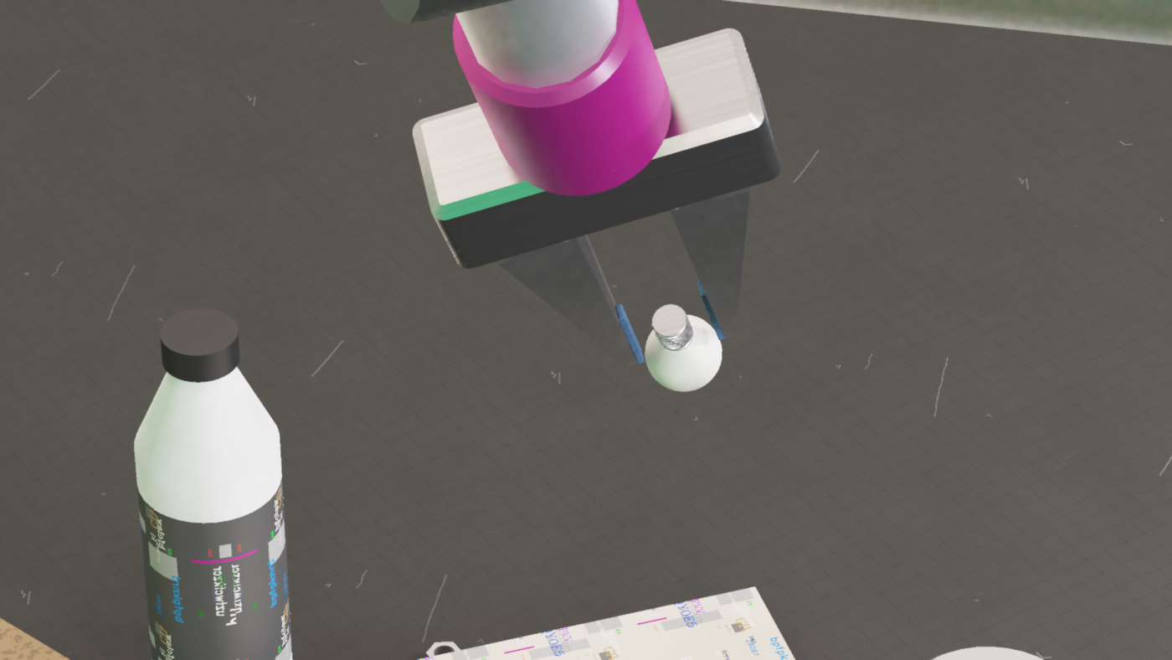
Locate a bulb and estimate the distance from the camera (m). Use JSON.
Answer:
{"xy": [681, 350], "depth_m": 1.378}

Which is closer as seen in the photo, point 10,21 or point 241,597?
point 241,597

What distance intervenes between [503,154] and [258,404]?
0.446m

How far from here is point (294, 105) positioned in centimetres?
207.2

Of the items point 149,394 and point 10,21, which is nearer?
point 149,394

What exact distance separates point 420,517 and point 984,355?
0.899 feet

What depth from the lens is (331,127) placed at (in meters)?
2.056

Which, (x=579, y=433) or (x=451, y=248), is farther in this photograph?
(x=579, y=433)

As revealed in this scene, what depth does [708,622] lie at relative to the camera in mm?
1727

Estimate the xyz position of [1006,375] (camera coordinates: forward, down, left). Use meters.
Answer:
(1.899, 0.020, -0.188)

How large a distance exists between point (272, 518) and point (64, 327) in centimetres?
29.2

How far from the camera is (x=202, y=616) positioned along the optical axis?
1.681 meters

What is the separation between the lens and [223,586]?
167.2 cm

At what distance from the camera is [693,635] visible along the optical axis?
5.646 feet

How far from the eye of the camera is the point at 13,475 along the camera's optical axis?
6.049 feet

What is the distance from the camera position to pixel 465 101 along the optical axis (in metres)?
2.074

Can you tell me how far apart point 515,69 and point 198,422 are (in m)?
0.500

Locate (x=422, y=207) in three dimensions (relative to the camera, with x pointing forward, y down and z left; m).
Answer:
(2.003, -0.058, 0.077)
